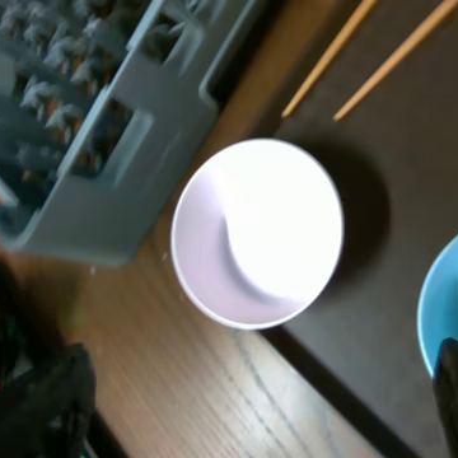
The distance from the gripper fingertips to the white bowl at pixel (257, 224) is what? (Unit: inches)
8.3
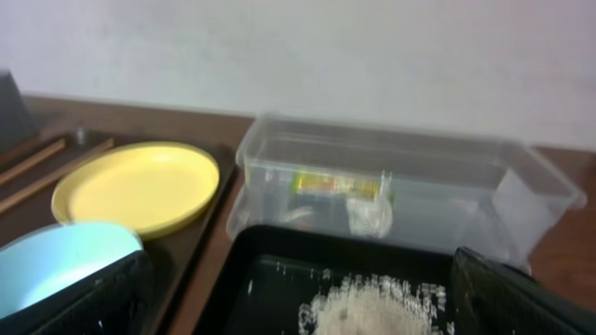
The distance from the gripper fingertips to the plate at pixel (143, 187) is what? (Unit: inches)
13.8
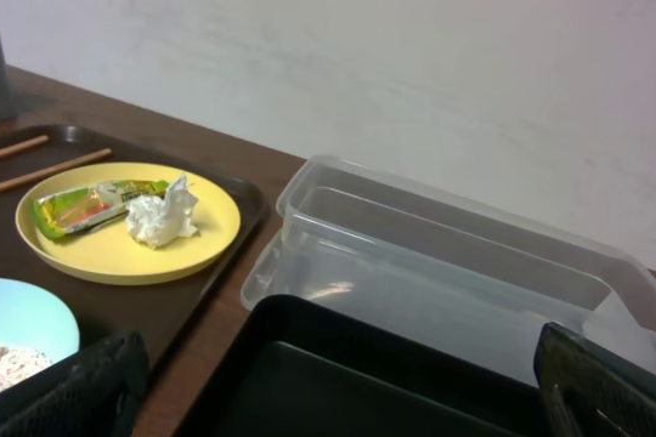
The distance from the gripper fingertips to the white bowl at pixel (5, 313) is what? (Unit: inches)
9.3
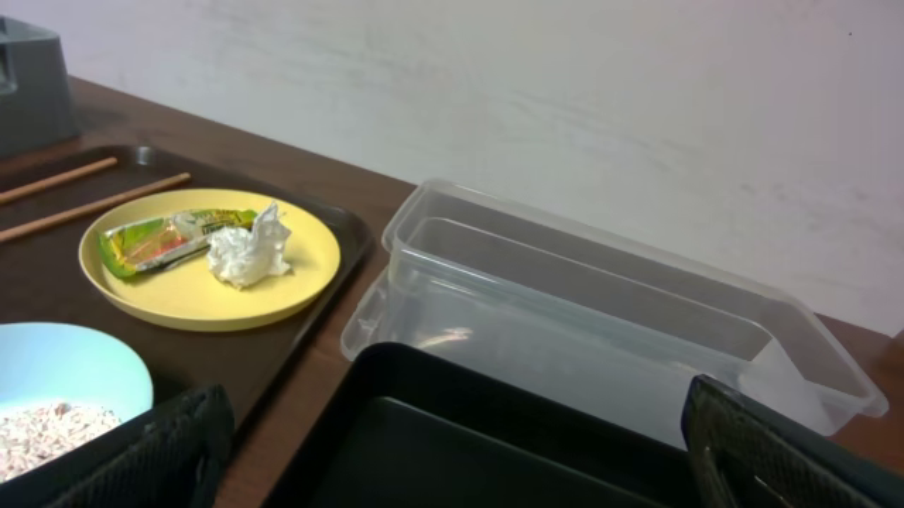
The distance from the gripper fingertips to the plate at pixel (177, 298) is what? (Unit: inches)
11.8
